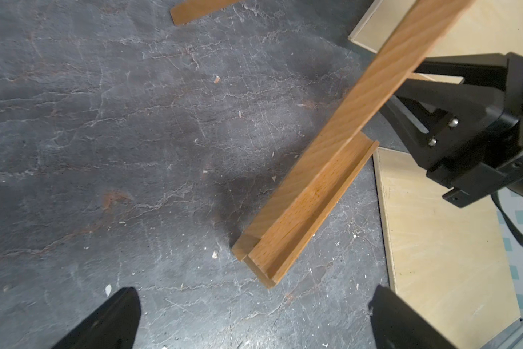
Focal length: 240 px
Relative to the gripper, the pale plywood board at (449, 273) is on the right.
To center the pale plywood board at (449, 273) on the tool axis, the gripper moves 0.314 m to the right and 0.233 m down.
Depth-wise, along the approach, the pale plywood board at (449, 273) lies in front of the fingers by 0.210 m.
